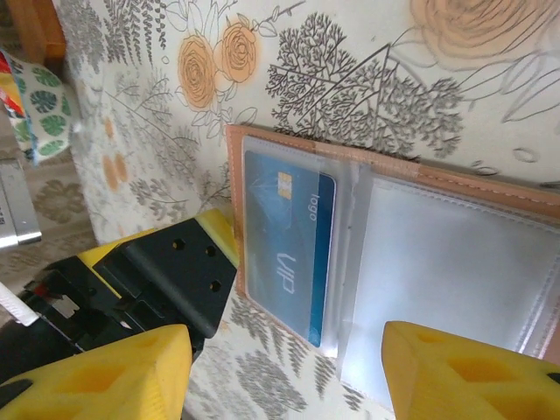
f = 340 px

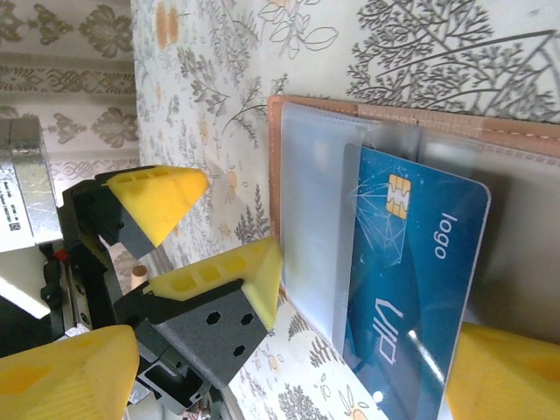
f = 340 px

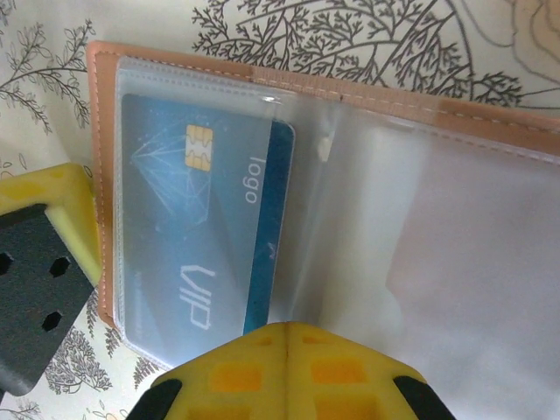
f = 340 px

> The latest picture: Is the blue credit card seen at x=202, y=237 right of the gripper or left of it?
left
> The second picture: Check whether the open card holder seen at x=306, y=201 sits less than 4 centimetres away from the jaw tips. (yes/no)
no
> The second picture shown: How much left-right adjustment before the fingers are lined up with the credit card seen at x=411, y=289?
3.5 centimetres right
